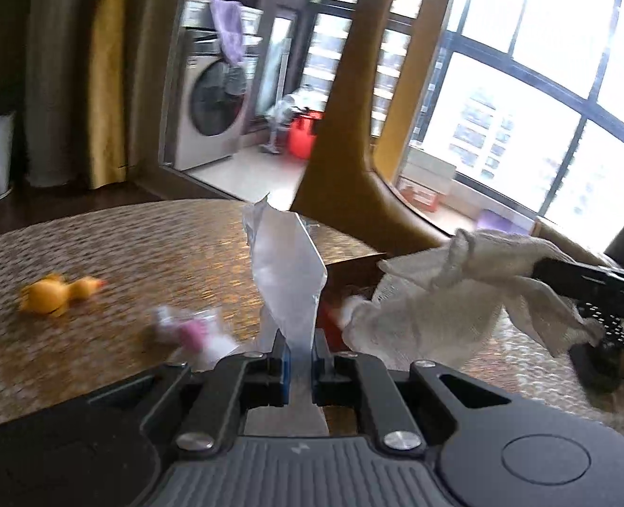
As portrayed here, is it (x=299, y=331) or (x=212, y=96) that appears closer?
(x=299, y=331)

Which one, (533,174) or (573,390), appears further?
(533,174)

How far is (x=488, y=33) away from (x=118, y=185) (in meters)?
2.495

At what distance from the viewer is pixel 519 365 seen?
0.560m

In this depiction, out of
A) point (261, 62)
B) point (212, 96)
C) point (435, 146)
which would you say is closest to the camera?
point (212, 96)

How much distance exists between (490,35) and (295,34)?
4.726ft

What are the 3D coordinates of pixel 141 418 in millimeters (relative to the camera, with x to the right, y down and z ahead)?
(-36, 35, 62)

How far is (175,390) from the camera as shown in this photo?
0.080 m

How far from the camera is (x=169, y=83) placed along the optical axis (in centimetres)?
135.7

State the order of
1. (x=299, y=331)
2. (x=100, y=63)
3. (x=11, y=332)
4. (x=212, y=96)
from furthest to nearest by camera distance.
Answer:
(x=212, y=96) > (x=100, y=63) > (x=11, y=332) > (x=299, y=331)

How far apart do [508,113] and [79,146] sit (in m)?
2.615

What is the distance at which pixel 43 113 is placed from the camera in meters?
1.156

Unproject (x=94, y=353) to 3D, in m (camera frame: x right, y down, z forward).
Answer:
(-0.244, 0.114, 0.333)

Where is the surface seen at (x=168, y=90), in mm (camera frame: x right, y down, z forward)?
(-643, -737, 1376)

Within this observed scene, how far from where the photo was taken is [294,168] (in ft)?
7.662

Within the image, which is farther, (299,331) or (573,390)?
(573,390)

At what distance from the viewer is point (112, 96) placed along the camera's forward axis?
1.262 meters

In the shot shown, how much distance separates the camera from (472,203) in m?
2.370

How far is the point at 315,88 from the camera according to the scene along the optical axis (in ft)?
8.633

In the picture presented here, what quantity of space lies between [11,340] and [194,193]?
1258 millimetres

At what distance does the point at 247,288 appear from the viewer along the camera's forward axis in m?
0.493

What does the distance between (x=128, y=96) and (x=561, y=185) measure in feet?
9.140

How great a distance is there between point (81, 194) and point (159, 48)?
0.766 metres
